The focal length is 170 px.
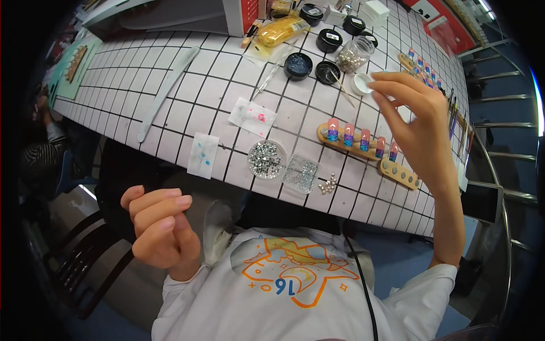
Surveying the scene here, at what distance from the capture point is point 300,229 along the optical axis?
47.4cm

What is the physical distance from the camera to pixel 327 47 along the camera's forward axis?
21.3 centimetres

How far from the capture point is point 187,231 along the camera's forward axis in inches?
4.66

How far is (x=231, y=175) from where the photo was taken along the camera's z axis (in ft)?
0.740

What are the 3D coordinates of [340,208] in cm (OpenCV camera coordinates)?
(8.4, 4.9, 25.4)

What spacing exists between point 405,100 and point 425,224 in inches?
13.38

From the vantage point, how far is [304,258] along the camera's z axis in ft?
1.065

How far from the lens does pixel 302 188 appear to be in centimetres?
24.1

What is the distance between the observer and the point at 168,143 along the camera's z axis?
20.6 centimetres

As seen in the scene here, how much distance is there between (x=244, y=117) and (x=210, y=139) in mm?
54

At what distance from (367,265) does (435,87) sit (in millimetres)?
527

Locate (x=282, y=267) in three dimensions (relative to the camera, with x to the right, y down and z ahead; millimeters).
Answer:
(-6, 160, 278)

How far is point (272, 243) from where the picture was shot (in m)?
0.340

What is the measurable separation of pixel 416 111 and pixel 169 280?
454 mm

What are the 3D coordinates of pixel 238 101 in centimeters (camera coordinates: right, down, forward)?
(-6.4, -10.0, 21.3)

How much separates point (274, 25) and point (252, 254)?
15.41 inches

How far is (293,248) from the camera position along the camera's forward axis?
33.2cm
